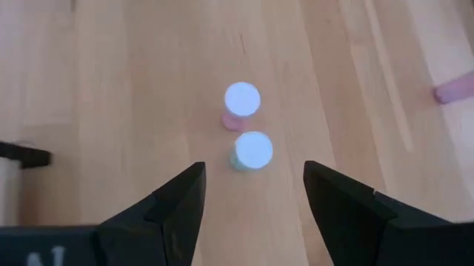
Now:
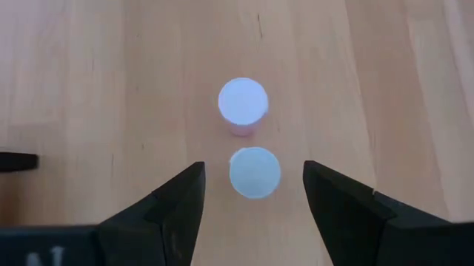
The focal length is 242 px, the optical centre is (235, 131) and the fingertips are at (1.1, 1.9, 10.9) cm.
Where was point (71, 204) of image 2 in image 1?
[81, 200]
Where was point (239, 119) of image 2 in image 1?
[242, 112]
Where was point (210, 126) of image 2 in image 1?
[206, 124]
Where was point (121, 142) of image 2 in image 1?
[129, 141]
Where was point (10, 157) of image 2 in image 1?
[24, 151]
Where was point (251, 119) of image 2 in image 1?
[249, 112]
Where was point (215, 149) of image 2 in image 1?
[211, 143]
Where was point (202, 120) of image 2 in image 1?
[200, 119]
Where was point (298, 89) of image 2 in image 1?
[275, 93]
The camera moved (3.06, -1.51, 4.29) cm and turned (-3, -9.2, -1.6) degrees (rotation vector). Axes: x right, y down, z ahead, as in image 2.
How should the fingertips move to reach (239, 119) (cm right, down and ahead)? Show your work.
Same point in image 1: (242, 112)
Lens distortion: small
Corrected for the turn = (242, 112) rotated by (3, 9.2, 1.6) degrees = (282, 99)
Disparity in x = 282 - 239 = 43 px
Pixels from centre = 282 - 235 = 47 px
Depth = (focal length * move right - pixels from centre * move ahead) / disparity = (242 * 3.06 - 47 * 4.29) / 43 = (740.52 - 201.63) / 43 = 538.89 / 43 = 12.5 cm
Right of the camera = (x - centre x) * depth / focal length = (239 - 235) * 12.5 / 242 = 0.2 cm
Down from the camera = (y - centre y) * depth / focal length = (119 - 131) * 12.5 / 242 = -0.6 cm
Offset = (right, down, depth) - fingertips = (0.2, -0.6, 12.5) - (1.1, 1.9, 10.9) = (-0.9, -2.5, 1.6) cm
Is that point where the fingertips would close? no
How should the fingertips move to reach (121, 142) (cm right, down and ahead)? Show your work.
Same point in image 1: (129, 141)
Lens distortion: small
Corrected for the turn = (129, 141) rotated by (3, 9.2, 1.6) degrees = (173, 126)
Disparity in x = 173 - 121 = 52 px
Pixels from centre = 173 - 235 = -62 px
Depth = (focal length * move right - pixels from centre * move ahead) / disparity = (242 * 3.06 - (-62) * 4.29) / 52 = (740.52 - (-265.98)) / 52 = 1006.5 / 52 = 19.4 cm
Right of the camera = (x - centre x) * depth / focal length = (121 - 235) * 19.4 / 242 = -9.1 cm
Down from the camera = (y - centre y) * depth / focal length = (142 - 131) * 19.4 / 242 = 0.9 cm
Offset = (right, down, depth) - fingertips = (-9.1, 0.9, 19.4) - (1.1, 1.9, 10.9) = (-10.2, -1.0, 8.5) cm
Is that point where the fingertips would close? no
